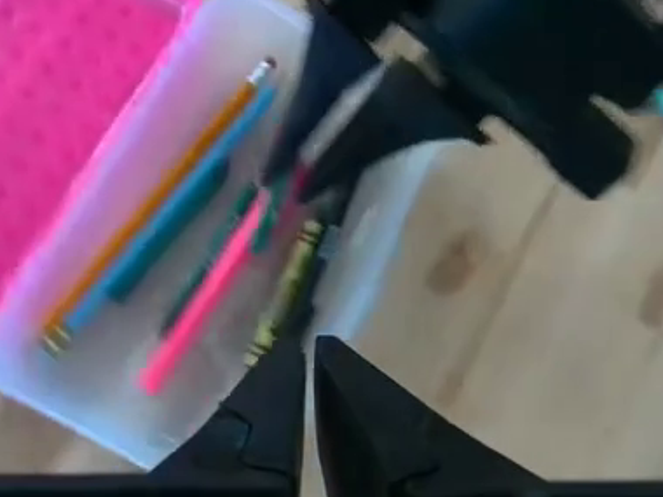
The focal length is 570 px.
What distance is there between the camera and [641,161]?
0.358m

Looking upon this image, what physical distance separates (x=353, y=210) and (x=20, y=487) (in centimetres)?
28.1

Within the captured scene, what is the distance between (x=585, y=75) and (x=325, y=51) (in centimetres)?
8.8

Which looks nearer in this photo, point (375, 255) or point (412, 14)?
point (412, 14)

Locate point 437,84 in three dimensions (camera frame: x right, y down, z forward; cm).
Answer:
(3.8, -6.0, 21.6)

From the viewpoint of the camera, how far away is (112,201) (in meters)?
0.279

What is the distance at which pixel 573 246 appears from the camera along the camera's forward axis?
1.097 ft

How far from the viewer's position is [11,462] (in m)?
0.242

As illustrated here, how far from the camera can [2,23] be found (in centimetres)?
28.5

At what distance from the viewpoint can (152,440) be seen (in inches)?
9.90

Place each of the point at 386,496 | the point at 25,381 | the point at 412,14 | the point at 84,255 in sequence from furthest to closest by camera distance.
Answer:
the point at 84,255
the point at 25,381
the point at 412,14
the point at 386,496

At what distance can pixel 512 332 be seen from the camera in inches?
12.37

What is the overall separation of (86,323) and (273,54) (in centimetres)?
17.8

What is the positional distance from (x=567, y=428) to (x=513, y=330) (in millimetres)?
57

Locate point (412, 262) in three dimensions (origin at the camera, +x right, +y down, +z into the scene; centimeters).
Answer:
(4.2, 0.8, 31.0)

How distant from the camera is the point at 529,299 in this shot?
32.1cm

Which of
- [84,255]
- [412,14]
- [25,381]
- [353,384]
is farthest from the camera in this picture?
[84,255]

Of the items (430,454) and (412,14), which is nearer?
(430,454)

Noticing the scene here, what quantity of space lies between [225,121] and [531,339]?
0.655 ft

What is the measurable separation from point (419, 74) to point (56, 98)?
0.189 metres

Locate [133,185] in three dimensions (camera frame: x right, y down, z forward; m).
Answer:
(-0.103, -0.033, 0.284)

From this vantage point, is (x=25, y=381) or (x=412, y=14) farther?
(x=25, y=381)

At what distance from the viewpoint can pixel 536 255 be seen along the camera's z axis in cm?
32.8
